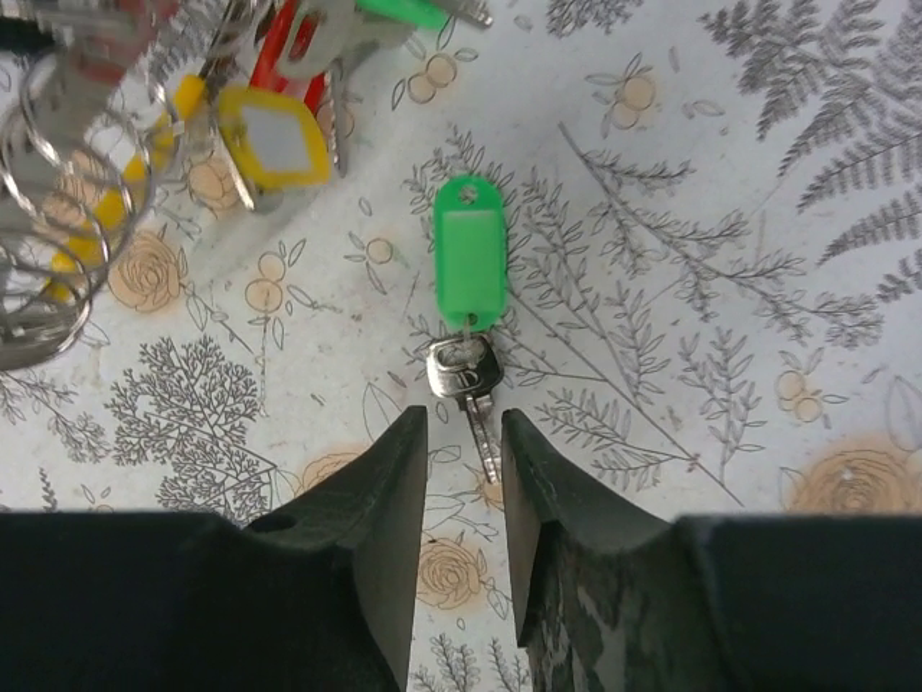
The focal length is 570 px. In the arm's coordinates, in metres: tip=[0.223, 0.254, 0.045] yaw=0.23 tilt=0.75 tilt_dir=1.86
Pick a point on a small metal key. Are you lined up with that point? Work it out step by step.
Small metal key: pixel (463, 364)
Spot straight below the gripper: (471, 394)
Offset right in the picture ≈ -0.004 m
Offset up in the picture ≈ 0.010 m
Picture right, in the arm's axes = (cos(yaw), sin(yaw)) = (cos(0.23), sin(0.23)) = (0.974, 0.228)
Picture up, in the arm's axes = (-sin(yaw), cos(yaw)) = (-0.228, 0.974)
Move = offset right × picture right + offset up × picture up = -0.004 × (0.974, 0.228) + 0.010 × (-0.228, 0.974) = (-0.006, 0.009) m
Goal = tip + move = (0.223, 0.254) + (-0.006, 0.009) = (0.217, 0.263) m
Length of the move = √((-0.006)² + 0.009²) = 0.011 m
Lined up (within 0.02 m)? 0.011 < 0.02, so yes
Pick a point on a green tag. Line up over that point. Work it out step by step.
Green tag: pixel (468, 222)
Spot straight below the gripper: (471, 394)
Offset right in the picture ≈ -0.001 m
Offset up in the picture ≈ 0.055 m
Picture right, in the arm's axes = (cos(yaw), sin(yaw)) = (cos(0.23), sin(0.23)) = (0.974, 0.228)
Picture up, in the arm's axes = (-sin(yaw), cos(yaw)) = (-0.228, 0.974)
Move = offset right × picture right + offset up × picture up = -0.001 × (0.974, 0.228) + 0.055 × (-0.228, 0.974) = (-0.014, 0.053) m
Goal = tip + move = (0.223, 0.254) + (-0.014, 0.053) = (0.209, 0.307) m
Length of the move = √((-0.014)² + 0.053²) = 0.055 m
Already lined up (within 0.02 m)? 0.055 ≥ 0.02, so no
